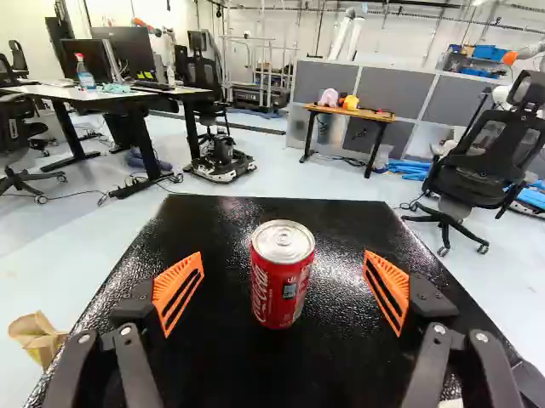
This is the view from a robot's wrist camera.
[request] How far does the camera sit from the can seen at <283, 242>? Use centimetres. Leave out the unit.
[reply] 17.5
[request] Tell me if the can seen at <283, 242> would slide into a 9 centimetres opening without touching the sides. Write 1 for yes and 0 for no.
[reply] 1
